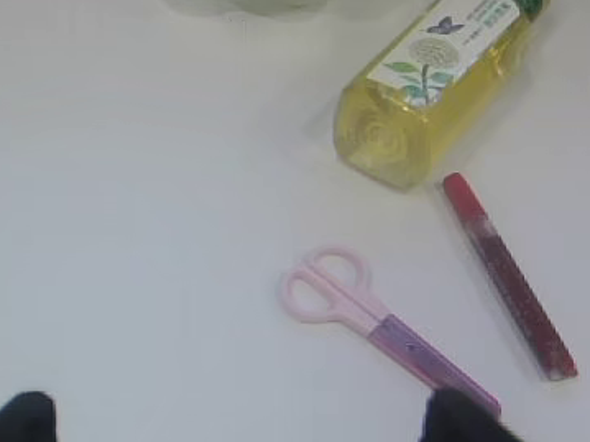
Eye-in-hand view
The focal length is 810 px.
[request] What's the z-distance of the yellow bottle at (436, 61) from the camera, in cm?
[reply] About 45.4 centimeters
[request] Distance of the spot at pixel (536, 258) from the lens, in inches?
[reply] About 17.8 inches
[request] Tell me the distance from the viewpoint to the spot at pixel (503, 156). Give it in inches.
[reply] About 19.7 inches
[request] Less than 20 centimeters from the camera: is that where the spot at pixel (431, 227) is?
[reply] No
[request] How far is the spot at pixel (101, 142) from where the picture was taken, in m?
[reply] About 0.476 meters
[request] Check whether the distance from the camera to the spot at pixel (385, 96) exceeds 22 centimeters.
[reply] Yes
